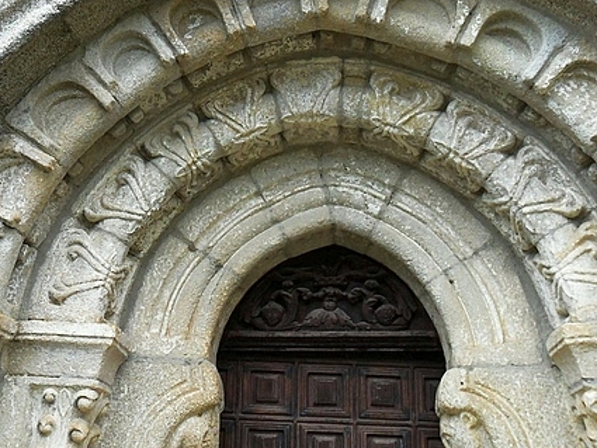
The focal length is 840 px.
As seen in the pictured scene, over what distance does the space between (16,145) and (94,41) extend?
0.47 m

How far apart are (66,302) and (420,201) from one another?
1.36 meters

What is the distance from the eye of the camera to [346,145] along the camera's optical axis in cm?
329

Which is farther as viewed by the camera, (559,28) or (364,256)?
(364,256)

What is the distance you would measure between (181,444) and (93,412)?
0.33 m

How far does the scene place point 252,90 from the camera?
10.5 feet

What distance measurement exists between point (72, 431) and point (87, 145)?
3.24ft

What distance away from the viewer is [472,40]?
292cm

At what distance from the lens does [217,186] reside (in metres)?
3.25

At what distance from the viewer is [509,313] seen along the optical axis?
302 centimetres

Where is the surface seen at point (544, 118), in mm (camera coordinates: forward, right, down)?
(2974, 867, -374)

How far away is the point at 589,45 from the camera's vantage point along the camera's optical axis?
284cm

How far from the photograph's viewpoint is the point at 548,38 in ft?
9.46

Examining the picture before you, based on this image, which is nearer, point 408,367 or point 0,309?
point 0,309

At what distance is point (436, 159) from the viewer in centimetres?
312

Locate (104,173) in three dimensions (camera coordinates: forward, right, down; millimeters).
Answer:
(3110, -729, -190)

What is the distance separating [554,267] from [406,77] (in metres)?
0.87

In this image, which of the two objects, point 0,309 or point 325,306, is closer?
point 0,309

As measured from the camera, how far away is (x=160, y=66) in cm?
300

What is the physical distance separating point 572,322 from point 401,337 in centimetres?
73

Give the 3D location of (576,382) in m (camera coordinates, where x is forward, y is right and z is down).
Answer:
(2.78, 0.89, 0.51)
